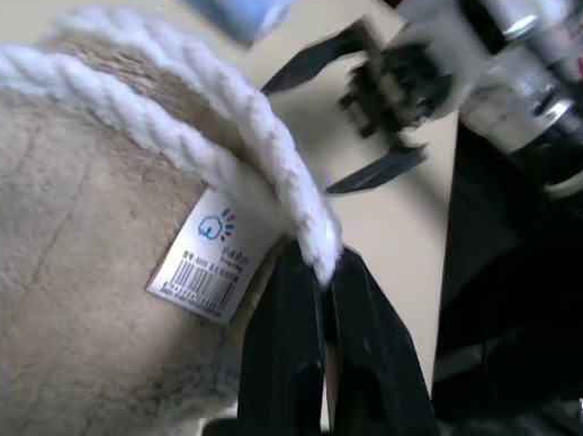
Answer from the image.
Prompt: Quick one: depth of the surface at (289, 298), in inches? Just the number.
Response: 4.8

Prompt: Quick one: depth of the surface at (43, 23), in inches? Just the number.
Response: 12.1

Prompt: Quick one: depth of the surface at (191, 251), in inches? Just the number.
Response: 6.9

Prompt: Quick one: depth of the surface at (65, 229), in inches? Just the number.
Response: 6.7

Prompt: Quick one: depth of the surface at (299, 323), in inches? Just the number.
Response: 4.5

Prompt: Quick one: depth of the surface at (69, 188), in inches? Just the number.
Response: 6.7

